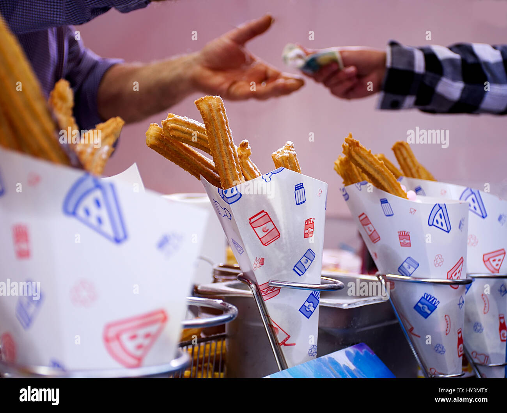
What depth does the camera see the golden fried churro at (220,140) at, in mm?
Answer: 611
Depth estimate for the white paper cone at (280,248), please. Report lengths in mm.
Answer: 626
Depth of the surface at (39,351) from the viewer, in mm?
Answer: 441
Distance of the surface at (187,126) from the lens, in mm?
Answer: 631
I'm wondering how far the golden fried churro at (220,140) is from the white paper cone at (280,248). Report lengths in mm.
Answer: 121
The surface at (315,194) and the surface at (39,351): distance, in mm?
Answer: 316
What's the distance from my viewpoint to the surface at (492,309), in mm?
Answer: 766
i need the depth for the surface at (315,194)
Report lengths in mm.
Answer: 646
